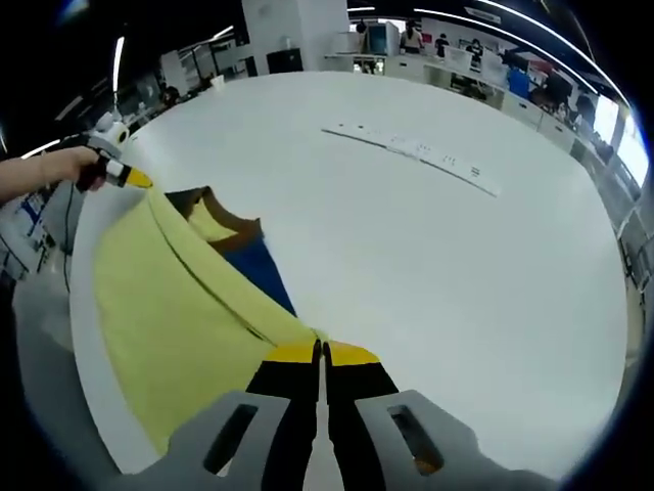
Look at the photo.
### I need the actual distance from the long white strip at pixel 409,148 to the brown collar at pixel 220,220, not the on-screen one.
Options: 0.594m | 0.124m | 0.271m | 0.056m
0.271m

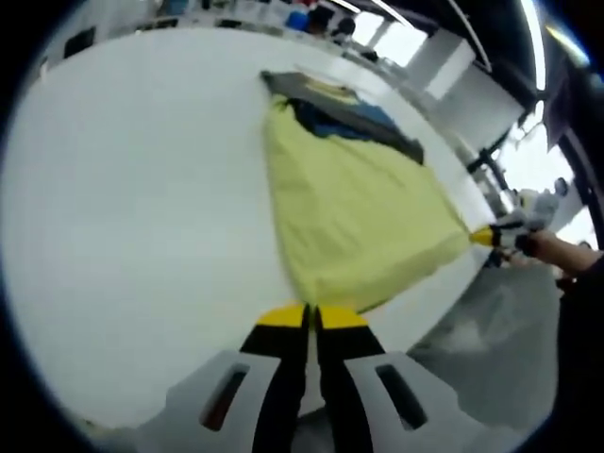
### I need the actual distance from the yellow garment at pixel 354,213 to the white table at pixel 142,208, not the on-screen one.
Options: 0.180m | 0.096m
0.180m

